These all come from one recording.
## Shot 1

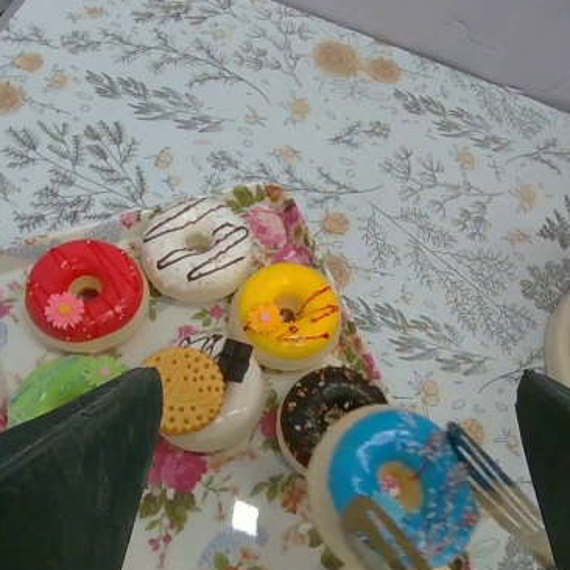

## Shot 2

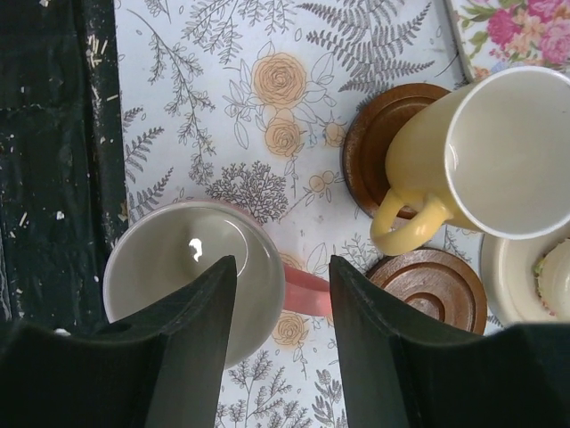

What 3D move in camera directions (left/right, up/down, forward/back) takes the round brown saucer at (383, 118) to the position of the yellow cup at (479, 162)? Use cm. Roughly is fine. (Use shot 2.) right by 5, down by 4, back by 3
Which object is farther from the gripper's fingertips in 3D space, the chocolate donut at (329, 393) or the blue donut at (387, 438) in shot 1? chocolate donut
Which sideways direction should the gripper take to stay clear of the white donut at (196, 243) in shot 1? right
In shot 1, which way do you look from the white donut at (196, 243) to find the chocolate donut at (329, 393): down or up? down
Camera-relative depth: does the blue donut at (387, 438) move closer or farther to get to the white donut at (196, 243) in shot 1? farther
